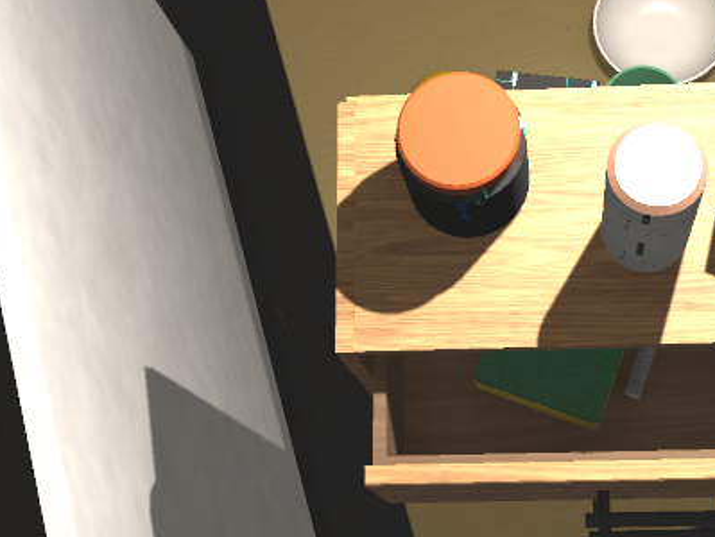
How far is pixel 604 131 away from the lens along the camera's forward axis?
888mm

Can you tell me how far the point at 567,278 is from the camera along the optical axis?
0.869 meters

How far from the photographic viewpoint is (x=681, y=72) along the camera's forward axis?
4.901 feet

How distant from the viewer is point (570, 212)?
0.879 metres

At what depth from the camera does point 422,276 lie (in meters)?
0.882

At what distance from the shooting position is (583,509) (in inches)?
55.68

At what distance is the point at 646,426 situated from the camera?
98.2 centimetres

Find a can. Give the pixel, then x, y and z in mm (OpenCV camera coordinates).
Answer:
(653, 194), at (153, -38, 737)

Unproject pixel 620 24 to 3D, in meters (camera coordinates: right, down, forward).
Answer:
(0.282, -0.262, 1.519)

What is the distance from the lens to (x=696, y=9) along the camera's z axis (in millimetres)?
1507
